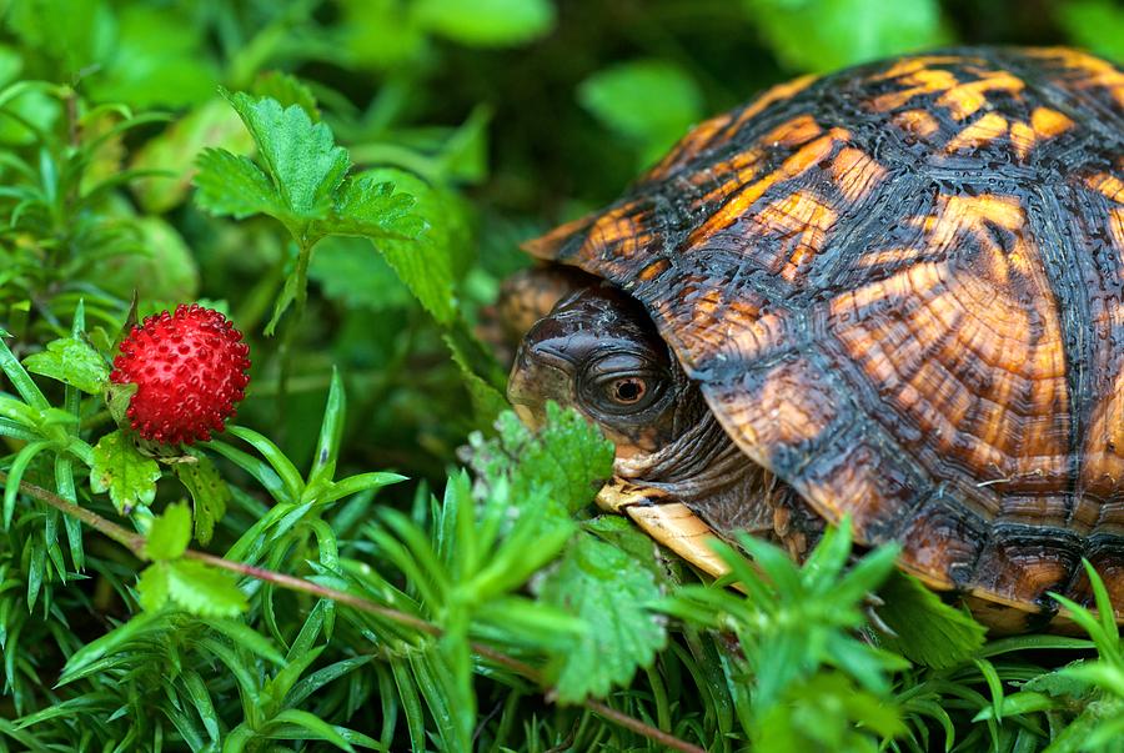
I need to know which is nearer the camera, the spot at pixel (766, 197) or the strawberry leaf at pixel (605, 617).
strawberry leaf at pixel (605, 617)
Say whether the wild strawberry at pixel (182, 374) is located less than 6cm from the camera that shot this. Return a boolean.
false
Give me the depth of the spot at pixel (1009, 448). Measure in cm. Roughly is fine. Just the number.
14
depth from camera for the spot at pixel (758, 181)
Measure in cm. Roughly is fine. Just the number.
15
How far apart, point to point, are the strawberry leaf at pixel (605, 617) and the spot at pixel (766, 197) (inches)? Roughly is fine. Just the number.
2
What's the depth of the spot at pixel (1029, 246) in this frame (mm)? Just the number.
139
